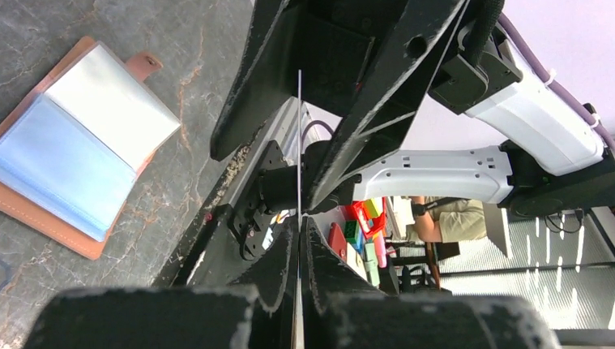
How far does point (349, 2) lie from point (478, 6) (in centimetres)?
11.9

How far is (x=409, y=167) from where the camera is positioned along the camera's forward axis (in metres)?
0.442

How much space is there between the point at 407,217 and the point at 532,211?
1.086m

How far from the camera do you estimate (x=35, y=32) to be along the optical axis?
261 mm

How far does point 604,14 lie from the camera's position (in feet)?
2.018

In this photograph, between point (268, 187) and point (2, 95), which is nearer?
point (2, 95)

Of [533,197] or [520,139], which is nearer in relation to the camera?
[520,139]

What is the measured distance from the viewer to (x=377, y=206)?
3.024 feet

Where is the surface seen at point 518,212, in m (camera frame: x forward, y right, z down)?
(0.441, 0.266, 0.048)

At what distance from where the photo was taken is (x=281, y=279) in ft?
0.269

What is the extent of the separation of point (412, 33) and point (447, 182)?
324mm

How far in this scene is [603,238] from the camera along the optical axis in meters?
3.479

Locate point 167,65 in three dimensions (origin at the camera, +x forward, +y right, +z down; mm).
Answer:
(390, -156, -121)

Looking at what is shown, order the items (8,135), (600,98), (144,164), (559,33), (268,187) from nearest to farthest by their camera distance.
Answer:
(8,135)
(144,164)
(268,187)
(559,33)
(600,98)

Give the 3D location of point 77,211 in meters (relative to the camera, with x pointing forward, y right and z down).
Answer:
(0.254, -0.169, 0.027)

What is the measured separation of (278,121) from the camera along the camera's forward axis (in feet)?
2.068

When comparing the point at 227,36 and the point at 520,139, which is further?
the point at 227,36

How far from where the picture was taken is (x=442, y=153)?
0.448 metres

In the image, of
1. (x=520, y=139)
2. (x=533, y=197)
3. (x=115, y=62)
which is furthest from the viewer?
(x=533, y=197)

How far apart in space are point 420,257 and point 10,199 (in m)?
4.006

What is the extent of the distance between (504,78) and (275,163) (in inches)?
14.27

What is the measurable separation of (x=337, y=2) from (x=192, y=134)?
0.278 metres

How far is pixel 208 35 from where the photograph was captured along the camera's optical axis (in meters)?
0.475
